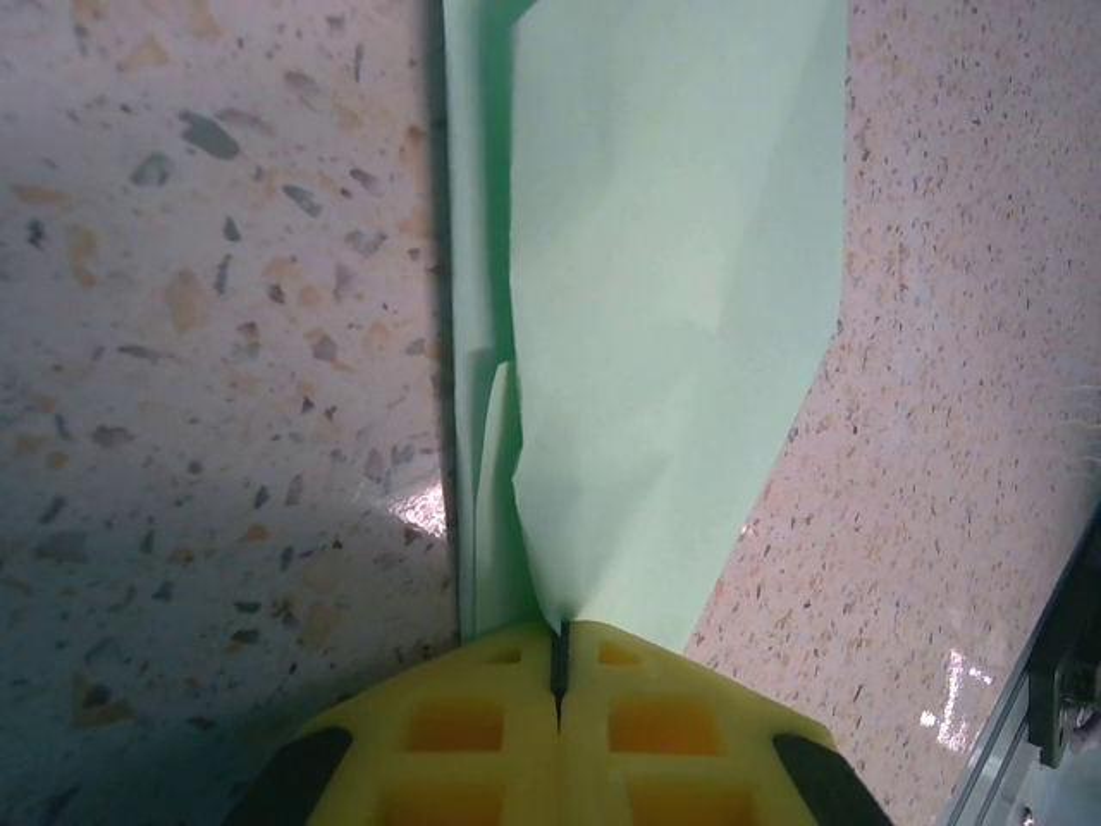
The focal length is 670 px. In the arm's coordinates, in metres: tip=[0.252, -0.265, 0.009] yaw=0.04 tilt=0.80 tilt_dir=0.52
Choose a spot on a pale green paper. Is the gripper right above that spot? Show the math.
Pale green paper: at (678, 128)
Going straight down, the gripper lands at: (544, 649)
Offset right in the picture ≈ 0.024 m
Offset up in the picture ≈ 0.074 m
Picture right, in the arm's axes = (cos(yaw), sin(yaw)) = (cos(0.04), sin(0.04)) = (0.999, 0.040)
Picture up, in the arm's axes = (-sin(yaw), cos(yaw)) = (-0.040, 0.999)
Move = offset right * picture right + offset up * picture up = 0.024 * (0.999, 0.040) + 0.074 * (-0.040, 0.999) = (0.021, 0.075) m
New position = tip + move = (0.252, -0.265) + (0.021, 0.075) = (0.273, -0.190) m
Distance to move = sqrt(0.021^2 + 0.075^2) = 0.078 m
Lined up (within 0.02 m)? 0.078 >= 0.02, so no
